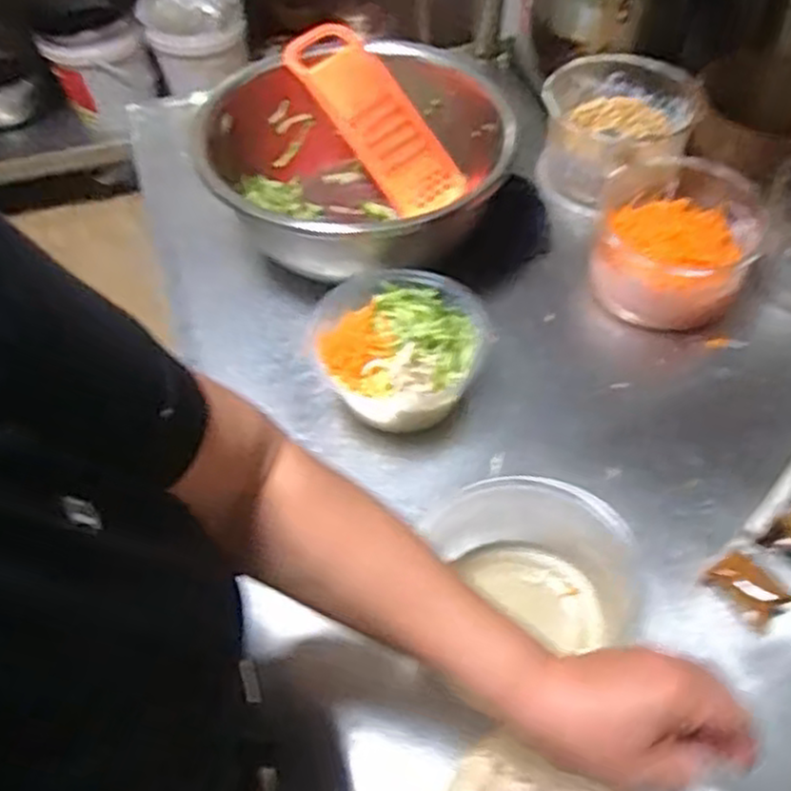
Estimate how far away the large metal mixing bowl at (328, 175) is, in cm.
82.8
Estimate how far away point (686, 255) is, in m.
0.755
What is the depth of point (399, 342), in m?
0.680
